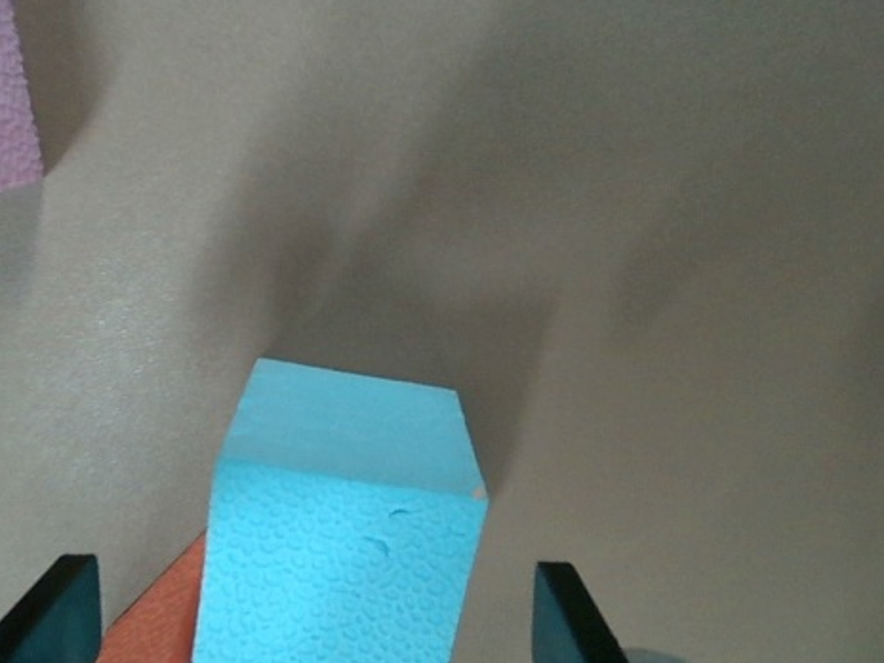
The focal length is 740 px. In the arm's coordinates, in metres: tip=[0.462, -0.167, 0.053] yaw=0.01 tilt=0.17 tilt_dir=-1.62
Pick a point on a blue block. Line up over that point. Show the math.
Blue block: pixel (347, 502)
Spot straight below the gripper: (317, 599)
Gap right in the image ~ 0.007 m
Gap up in the image ~ 0.024 m
Image right, in the arm's axes = (cos(yaw), sin(yaw)) = (cos(0.01), sin(0.01)) = (1.000, 0.010)
Image up, in the arm's axes = (-sin(yaw), cos(yaw)) = (-0.010, 1.000)
Move = gap right * image right + gap up * image up = 0.007 * (1.000, 0.010) + 0.024 * (-0.010, 1.000) = (0.007, 0.024) m
Goal = tip + move = (0.462, -0.167) + (0.007, 0.024) = (0.469, -0.143) m
Distance to move = sqrt(0.007**2 + 0.024**2) = 0.025 m
Already lined up (within 0.02 m)? 0.025 >= 0.02, so no
